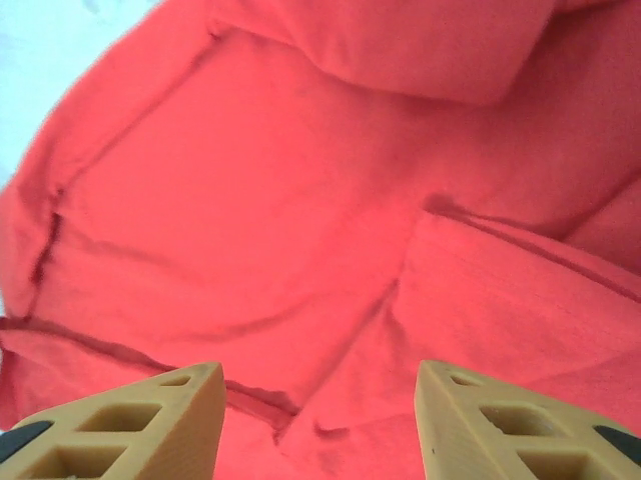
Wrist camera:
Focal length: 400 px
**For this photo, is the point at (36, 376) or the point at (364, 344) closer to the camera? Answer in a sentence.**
Of the point at (36, 376) and the point at (364, 344), the shallower in depth is the point at (364, 344).

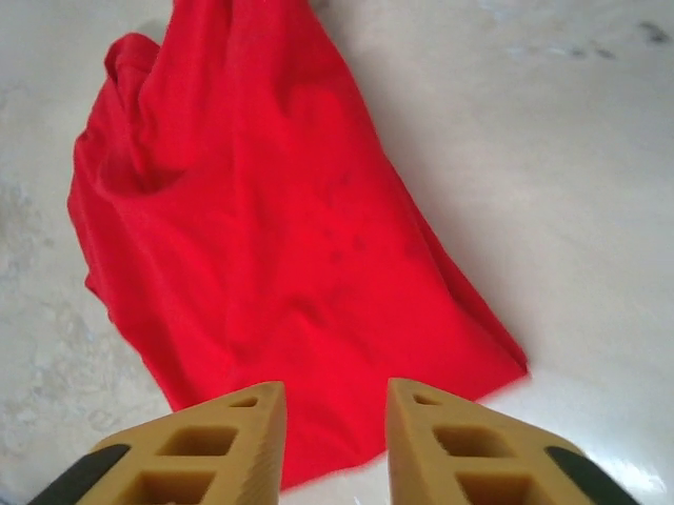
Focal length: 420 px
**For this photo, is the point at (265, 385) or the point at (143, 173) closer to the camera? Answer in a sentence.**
Of the point at (265, 385) and the point at (143, 173), the shallower in depth is the point at (265, 385).

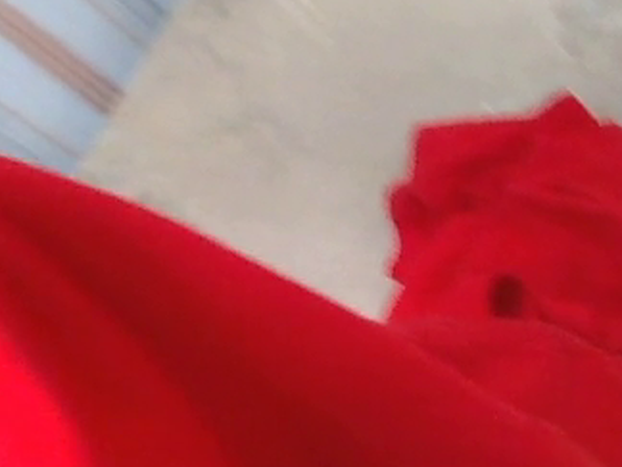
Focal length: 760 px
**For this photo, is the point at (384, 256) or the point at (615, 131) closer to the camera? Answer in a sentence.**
Of the point at (384, 256) and the point at (615, 131), the shallower in depth is the point at (615, 131).

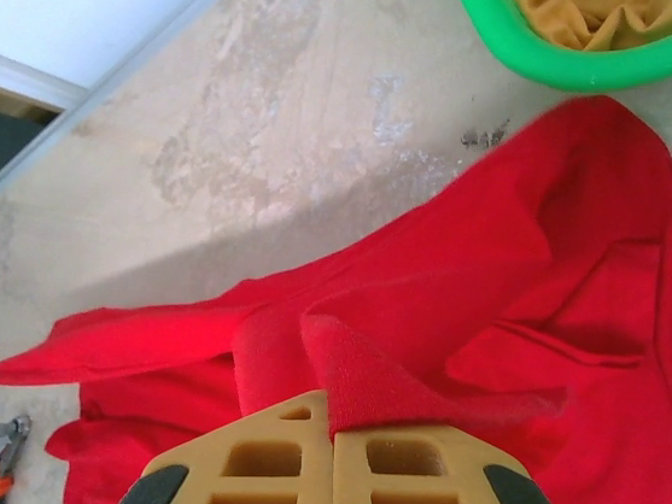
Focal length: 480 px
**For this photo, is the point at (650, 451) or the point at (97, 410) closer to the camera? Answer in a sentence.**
Of the point at (650, 451) and the point at (97, 410), the shallower in depth is the point at (650, 451).

